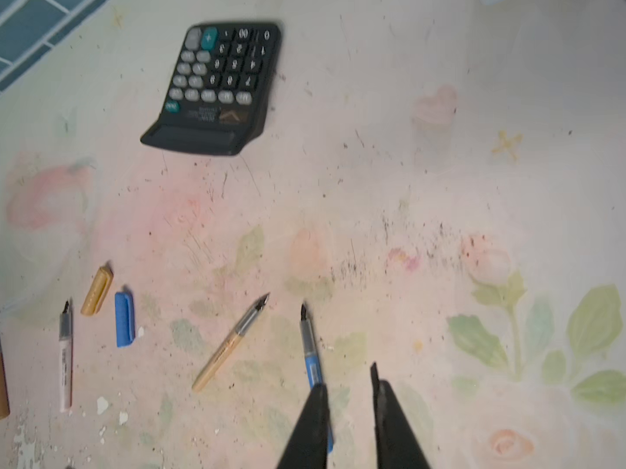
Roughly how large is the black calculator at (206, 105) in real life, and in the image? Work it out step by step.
Real size ≈ 14.4 cm
Edge pixels: (197, 154), (224, 22)
Apparent size = √((224 − 197)² + (154 − 22)²) = 135 px
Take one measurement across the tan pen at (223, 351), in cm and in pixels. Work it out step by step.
Real size ≈ 12.4 cm
Edge pixels: (194, 391), (266, 294)
Apparent size = √((266 − 194)² + (391 − 294)²) = 121 px
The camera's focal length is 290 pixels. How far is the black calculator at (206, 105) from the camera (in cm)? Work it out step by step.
Depth = focal length × real size / apparent size = 290 × 14.4 / 135 = 30.9 cm
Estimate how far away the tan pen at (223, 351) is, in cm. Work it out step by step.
Depth = focal length × real size / apparent size = 290 × 12.4 / 121 = 29.7 cm
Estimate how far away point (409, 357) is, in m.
0.26
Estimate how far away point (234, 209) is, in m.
0.31
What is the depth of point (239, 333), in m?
0.29
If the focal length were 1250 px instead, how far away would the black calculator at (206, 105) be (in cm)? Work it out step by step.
Depth = focal length × real size / apparent size = 1250 × 14.4 / 135 = 133.3 cm
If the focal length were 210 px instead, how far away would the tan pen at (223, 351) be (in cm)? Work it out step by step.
Depth = focal length × real size / apparent size = 210 × 12.4 / 121 = 21.5 cm
